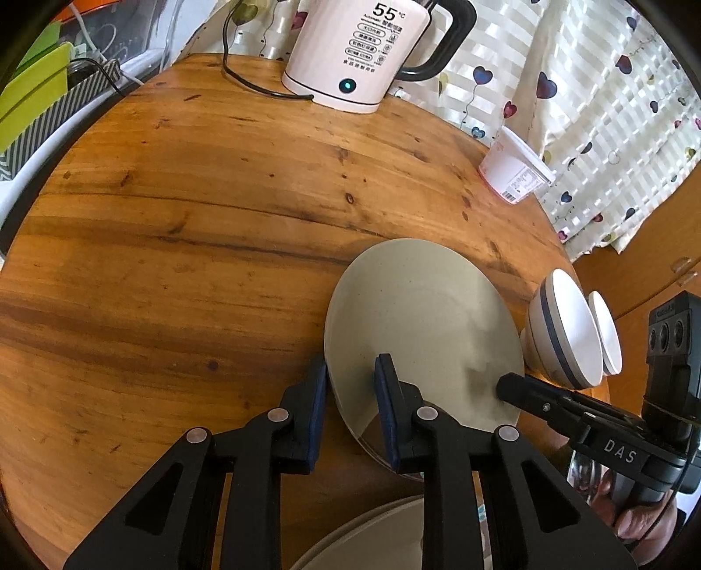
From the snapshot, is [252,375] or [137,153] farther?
[137,153]

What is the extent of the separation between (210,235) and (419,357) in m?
0.142

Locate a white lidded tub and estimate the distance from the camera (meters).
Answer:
(517,171), 0.305 meters

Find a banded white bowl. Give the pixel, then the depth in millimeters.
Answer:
(561, 333), 146 millimeters

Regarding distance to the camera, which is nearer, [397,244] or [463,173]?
[397,244]

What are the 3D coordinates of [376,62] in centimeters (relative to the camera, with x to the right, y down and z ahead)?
(3.2, -26.9, 22.6)

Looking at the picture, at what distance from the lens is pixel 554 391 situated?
0.397 feet

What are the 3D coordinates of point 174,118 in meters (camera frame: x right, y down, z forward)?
(-0.164, -0.165, 0.173)

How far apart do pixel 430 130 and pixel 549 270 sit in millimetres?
291

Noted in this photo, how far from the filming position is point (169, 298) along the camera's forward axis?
11.8 centimetres

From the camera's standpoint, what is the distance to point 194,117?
0.599 ft

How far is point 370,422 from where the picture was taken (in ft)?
0.365

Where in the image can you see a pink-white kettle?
(351, 53)

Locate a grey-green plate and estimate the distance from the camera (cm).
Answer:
[421, 316], 16.1 cm

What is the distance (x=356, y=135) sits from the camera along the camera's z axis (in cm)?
26.0

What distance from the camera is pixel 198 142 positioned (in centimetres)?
17.1

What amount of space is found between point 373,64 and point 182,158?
0.237 m

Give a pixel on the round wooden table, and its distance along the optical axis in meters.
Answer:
(197, 263), 0.132 meters

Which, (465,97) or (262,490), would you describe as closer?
(262,490)

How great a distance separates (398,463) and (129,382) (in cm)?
12.2

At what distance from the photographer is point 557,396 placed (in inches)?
4.54

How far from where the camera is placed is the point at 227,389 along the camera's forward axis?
0.113 meters
